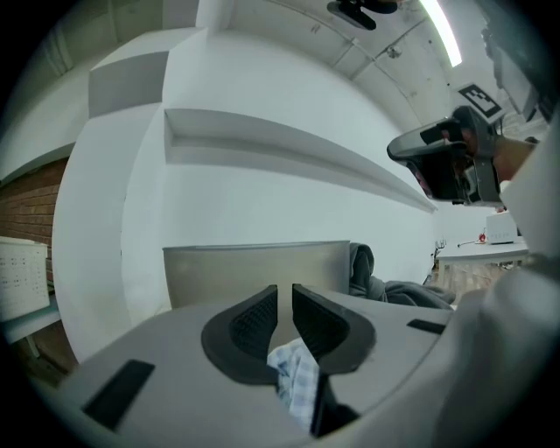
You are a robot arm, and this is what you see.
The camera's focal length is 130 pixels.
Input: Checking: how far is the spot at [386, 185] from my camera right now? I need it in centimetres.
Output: 107
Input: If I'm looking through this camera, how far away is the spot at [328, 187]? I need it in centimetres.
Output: 73
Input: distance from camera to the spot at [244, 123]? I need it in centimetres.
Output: 45
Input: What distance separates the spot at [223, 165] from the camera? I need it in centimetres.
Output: 51
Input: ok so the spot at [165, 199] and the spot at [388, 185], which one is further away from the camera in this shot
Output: spot at [388, 185]
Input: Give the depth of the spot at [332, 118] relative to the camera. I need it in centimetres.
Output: 62
